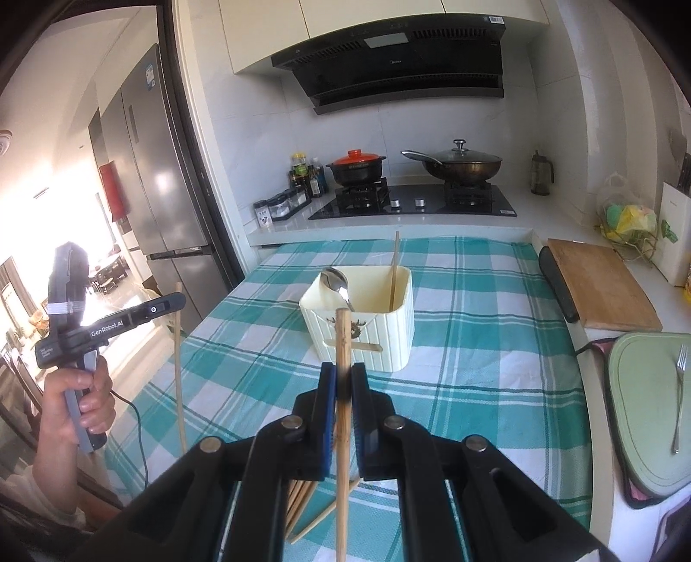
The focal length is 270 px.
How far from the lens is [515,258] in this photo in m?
0.602

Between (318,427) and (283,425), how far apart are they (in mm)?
11

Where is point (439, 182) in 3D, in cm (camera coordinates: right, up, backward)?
(47.6, 56.6, -114.1)

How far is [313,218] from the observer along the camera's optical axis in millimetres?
983

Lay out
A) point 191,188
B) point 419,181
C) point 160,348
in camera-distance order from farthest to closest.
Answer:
point 160,348 → point 419,181 → point 191,188

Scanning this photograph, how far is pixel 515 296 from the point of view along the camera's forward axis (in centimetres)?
48.7

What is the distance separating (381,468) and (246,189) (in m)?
1.134

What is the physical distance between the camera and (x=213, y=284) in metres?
1.212

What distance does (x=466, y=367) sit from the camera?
38.6 cm

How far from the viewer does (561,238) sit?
20.97 inches

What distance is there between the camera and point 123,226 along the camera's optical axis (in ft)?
6.320

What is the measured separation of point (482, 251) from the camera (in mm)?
655

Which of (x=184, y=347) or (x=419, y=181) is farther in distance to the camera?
(x=419, y=181)

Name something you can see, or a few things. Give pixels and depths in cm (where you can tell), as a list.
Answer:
- fridge (164, 173): 90.4 cm
- red-lidded pot (356, 169): 94.5 cm
- green mat (639, 389)
- wok (458, 167): 74.7 cm
- wooden cutting board (600, 281)
- fork (679, 402)

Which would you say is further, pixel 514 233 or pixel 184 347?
pixel 514 233

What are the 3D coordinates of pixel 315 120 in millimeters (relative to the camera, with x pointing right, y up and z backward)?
(-134, 934, -1161)

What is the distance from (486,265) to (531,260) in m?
0.148

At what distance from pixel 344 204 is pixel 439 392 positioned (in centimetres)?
86.0
